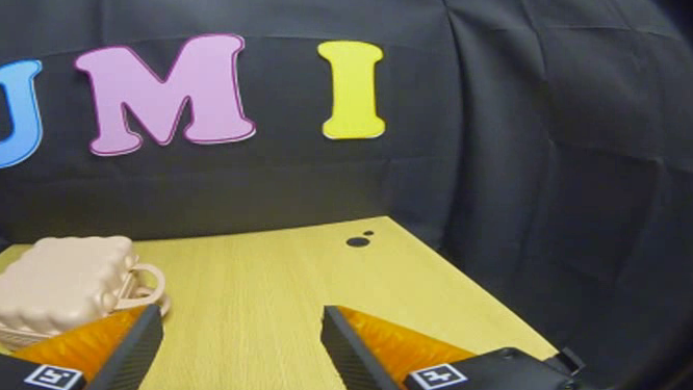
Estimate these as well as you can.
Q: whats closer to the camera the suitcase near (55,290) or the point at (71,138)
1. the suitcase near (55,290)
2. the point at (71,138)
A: 1
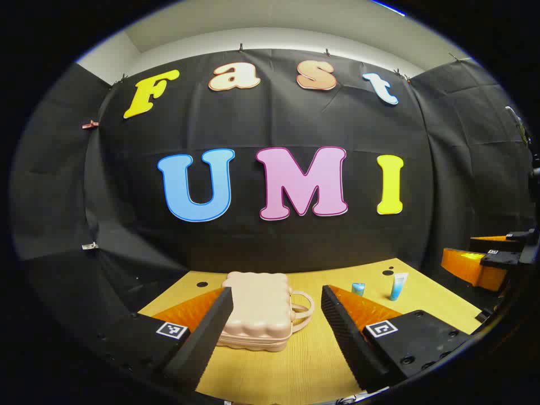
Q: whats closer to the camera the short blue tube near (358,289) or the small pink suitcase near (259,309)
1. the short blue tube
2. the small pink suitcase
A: 2
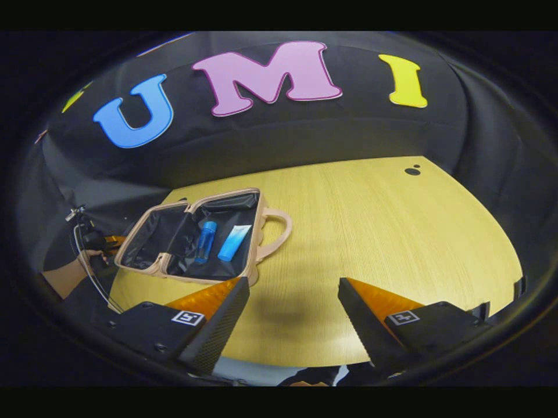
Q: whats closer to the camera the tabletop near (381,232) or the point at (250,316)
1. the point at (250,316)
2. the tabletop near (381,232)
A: 1
